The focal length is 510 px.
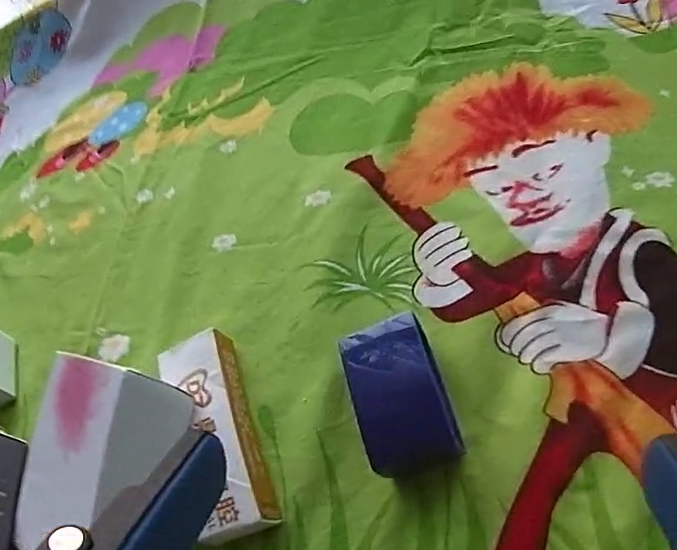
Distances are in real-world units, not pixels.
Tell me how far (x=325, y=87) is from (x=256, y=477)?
0.211 metres

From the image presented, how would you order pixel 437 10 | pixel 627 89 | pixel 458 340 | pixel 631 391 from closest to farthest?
pixel 631 391 → pixel 458 340 → pixel 627 89 → pixel 437 10

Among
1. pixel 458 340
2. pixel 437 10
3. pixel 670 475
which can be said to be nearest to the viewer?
pixel 670 475

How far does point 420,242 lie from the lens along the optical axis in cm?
21.0

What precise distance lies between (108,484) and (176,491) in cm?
7.5

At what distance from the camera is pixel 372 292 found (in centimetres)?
20.5

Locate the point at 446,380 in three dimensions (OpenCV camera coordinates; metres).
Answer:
(0.038, 0.038, 0.176)

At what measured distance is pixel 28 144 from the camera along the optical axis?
1.290 ft

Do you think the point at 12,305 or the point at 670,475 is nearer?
the point at 670,475

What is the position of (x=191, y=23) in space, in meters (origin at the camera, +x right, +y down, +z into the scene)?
(-0.125, -0.198, 0.365)

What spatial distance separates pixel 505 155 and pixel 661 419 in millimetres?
134

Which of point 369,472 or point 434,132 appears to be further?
point 434,132

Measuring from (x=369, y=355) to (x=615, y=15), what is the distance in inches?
9.47

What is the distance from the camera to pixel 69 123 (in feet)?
1.245

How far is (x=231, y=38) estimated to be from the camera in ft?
1.116

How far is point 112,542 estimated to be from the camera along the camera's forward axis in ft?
0.242

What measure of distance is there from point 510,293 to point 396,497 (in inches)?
3.38

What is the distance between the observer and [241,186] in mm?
262

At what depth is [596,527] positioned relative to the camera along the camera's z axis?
13.4cm

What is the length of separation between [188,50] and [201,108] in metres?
0.081

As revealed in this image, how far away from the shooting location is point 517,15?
259 millimetres

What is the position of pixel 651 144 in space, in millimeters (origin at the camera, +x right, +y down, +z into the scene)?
(140, -62, 197)

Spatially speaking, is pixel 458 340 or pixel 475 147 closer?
pixel 458 340
